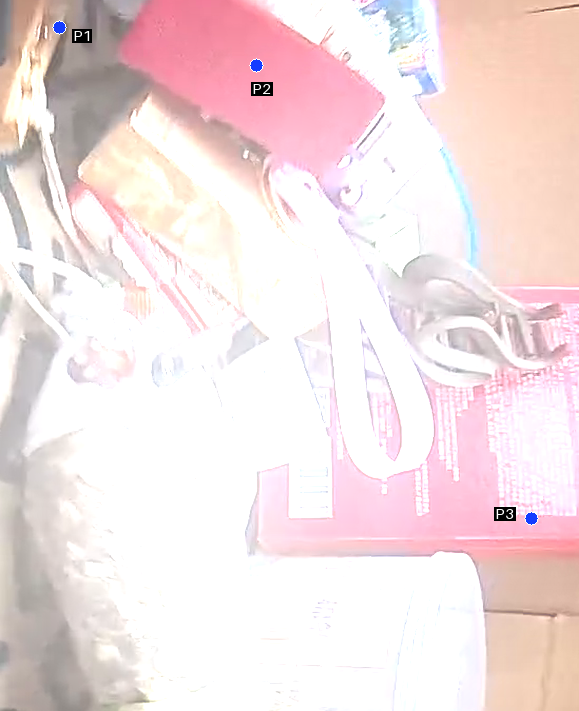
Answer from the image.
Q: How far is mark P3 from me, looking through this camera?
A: Approximately 10.5 in.
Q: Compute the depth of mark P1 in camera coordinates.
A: Approximately 8.6 in.
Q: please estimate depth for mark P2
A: Approximately 8.2 in.
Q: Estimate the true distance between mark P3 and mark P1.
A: Approximately 8.7 in.
